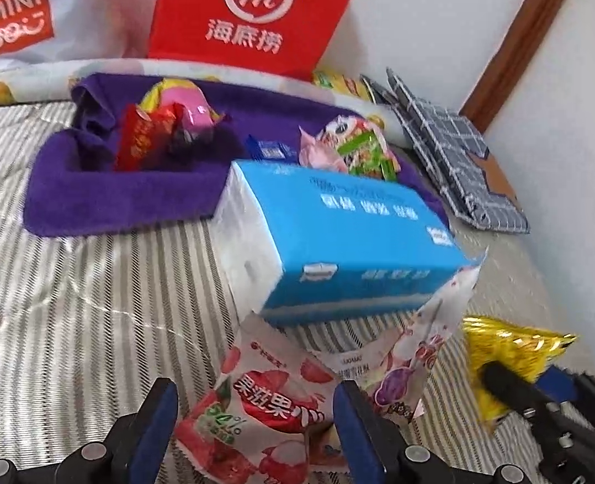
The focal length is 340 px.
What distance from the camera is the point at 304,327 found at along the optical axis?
195 millimetres

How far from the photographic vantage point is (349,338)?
0.204 metres

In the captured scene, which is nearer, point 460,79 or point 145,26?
point 145,26

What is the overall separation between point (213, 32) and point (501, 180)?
1.789ft

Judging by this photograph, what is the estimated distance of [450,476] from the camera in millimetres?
60

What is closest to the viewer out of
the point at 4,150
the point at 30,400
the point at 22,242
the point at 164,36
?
the point at 30,400

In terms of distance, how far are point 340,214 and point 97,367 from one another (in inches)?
5.72

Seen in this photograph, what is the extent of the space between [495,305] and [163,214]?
0.328 metres

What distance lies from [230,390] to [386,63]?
2.139ft

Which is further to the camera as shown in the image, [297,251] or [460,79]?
[460,79]

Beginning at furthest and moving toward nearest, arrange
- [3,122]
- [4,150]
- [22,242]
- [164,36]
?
[164,36]
[3,122]
[4,150]
[22,242]

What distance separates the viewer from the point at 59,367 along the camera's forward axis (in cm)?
12.0

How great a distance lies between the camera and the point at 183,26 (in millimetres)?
343

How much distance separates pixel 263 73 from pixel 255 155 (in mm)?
170

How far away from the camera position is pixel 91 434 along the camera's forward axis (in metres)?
0.105

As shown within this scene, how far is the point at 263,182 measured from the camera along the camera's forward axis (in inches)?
7.17

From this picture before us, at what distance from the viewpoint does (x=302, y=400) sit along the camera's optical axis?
0.128 metres

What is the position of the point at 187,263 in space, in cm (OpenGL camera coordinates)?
(-6.6, -1.2, -19.7)

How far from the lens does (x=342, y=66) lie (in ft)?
1.862

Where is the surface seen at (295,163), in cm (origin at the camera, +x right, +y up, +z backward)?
(-0.1, 6.9, -29.5)

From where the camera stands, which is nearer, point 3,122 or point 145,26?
point 3,122

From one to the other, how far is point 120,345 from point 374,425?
0.405 ft

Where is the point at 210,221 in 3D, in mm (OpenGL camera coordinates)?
(-59, 15, -229)
